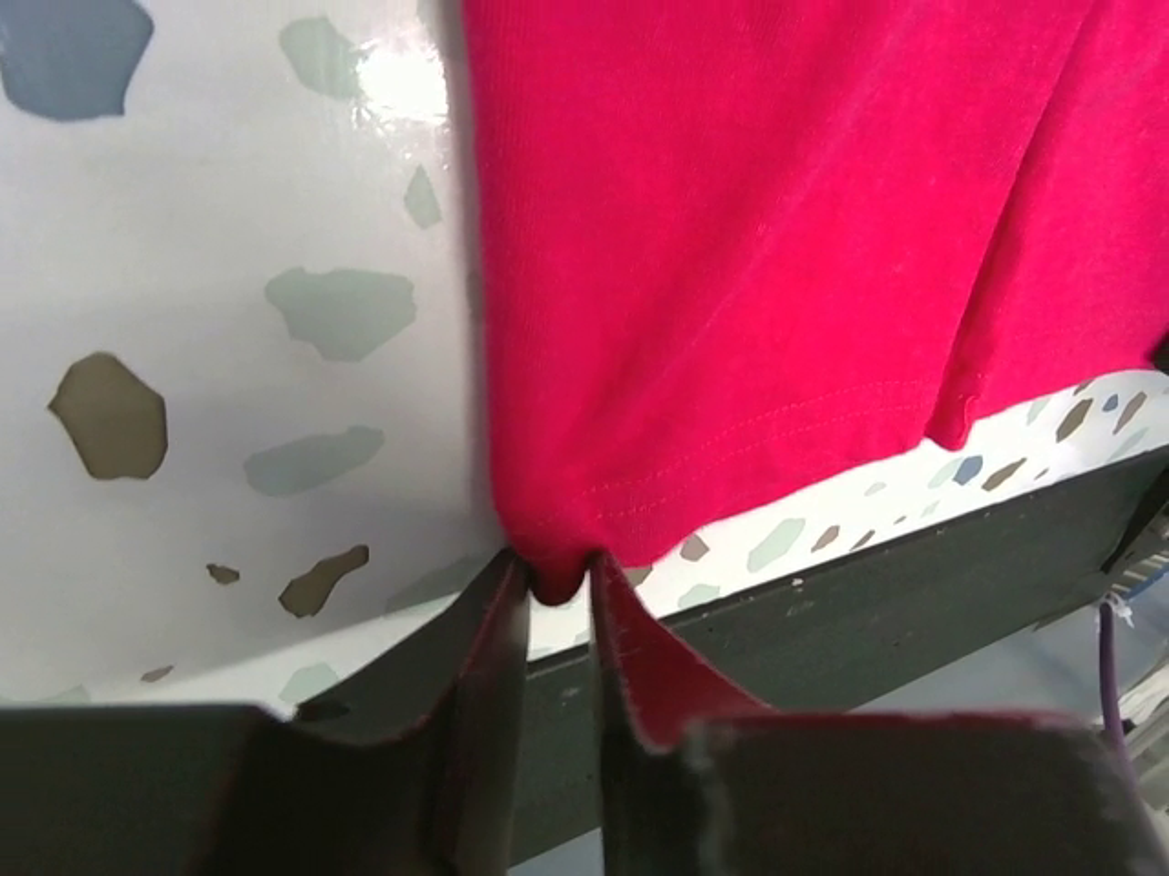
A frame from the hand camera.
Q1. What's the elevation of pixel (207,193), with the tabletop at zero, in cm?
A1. 0.0 centimeters

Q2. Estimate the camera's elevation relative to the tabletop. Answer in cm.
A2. 9.3 centimeters

